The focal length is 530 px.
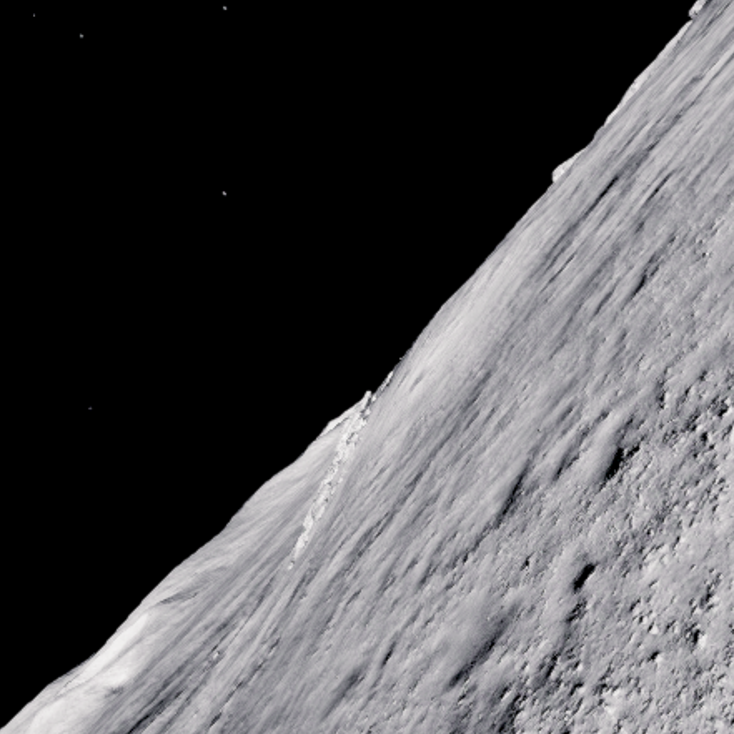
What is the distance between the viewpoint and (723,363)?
17.6 feet

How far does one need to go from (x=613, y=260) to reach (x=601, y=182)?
27.6 feet

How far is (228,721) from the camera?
1584 centimetres

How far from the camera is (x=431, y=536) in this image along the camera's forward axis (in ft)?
32.3

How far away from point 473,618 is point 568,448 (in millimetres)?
2481

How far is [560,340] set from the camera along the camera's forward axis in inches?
425

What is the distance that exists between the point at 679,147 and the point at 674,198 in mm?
3307

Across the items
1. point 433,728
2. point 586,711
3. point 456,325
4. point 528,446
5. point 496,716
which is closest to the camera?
point 586,711

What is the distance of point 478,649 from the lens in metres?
5.89

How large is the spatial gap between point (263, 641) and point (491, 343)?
542 inches

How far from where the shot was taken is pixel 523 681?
16.0 feet

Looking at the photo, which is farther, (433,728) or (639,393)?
(639,393)

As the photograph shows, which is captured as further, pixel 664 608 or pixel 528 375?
pixel 528 375

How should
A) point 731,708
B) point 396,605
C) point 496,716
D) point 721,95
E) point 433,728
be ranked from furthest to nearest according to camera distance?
1. point 721,95
2. point 396,605
3. point 433,728
4. point 496,716
5. point 731,708

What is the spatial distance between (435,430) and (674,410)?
34.1 feet

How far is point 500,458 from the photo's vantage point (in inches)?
367

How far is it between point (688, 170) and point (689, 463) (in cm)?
816

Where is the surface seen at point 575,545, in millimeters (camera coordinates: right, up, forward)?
(2108, -1820, 5567)

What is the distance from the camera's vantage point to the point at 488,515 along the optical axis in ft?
26.7

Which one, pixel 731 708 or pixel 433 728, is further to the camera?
pixel 433 728

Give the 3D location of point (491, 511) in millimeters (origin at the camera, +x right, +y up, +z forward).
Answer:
(1853, -2175, 8098)

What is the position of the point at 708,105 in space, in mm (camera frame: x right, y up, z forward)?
(7776, 5975, 12838)

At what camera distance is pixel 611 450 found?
6.16 m
